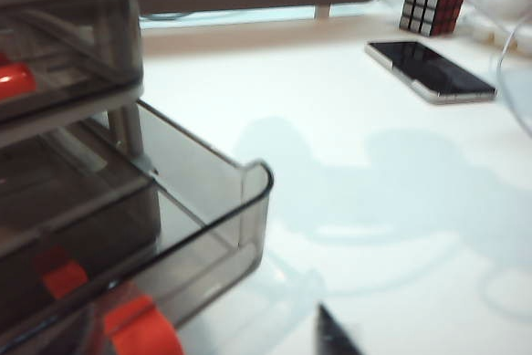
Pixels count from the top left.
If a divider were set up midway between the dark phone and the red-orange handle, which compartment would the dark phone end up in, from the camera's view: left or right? right
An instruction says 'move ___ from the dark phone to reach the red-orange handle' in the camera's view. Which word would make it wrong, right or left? right
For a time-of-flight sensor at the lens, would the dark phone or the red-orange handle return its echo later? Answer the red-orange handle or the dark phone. the dark phone
